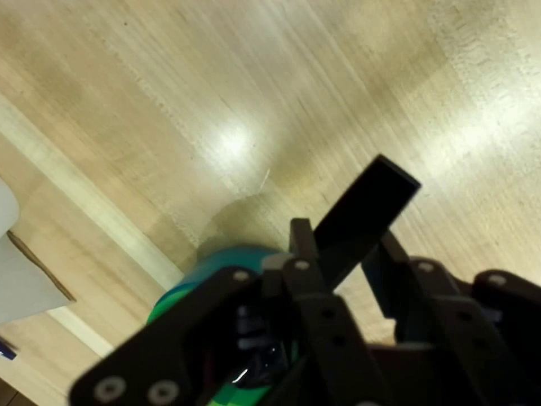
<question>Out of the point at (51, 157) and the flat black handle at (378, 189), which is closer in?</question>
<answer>Of the point at (51, 157) and the flat black handle at (378, 189), the shallower in depth is the flat black handle at (378, 189).</answer>
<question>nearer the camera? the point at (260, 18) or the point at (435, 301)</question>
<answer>The nearer to the camera, of the point at (260, 18) and the point at (435, 301), is the point at (435, 301).</answer>
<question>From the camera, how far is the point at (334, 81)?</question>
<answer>The point at (334, 81) appears at a camera distance of 0.198 meters.</answer>
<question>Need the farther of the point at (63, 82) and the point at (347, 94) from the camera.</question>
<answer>Of the point at (63, 82) and the point at (347, 94), the more remote from the camera is the point at (63, 82).</answer>
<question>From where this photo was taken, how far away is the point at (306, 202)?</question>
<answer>Relative to the camera, the point at (306, 202) sits at a depth of 0.240 meters.</answer>
